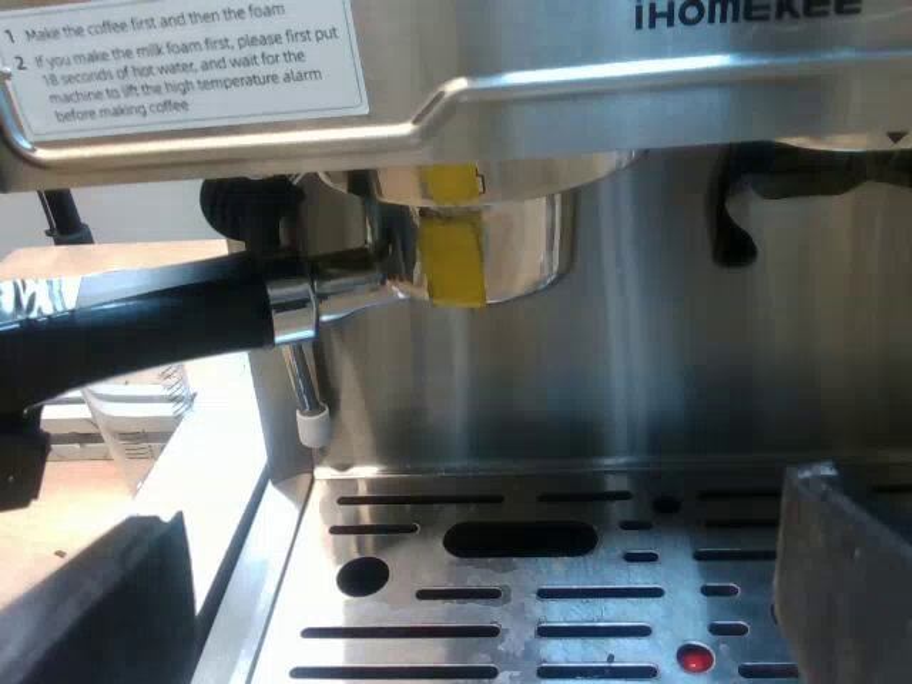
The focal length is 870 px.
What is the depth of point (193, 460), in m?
0.386
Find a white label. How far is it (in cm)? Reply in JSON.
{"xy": [178, 56], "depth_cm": 16.6}
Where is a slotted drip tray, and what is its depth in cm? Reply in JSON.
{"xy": [569, 572], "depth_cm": 30.2}
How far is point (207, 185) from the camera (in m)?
0.288
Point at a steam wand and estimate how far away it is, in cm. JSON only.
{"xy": [302, 378], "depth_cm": 33.0}
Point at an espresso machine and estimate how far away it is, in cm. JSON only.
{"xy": [614, 356], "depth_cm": 32.6}
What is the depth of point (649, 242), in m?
0.303
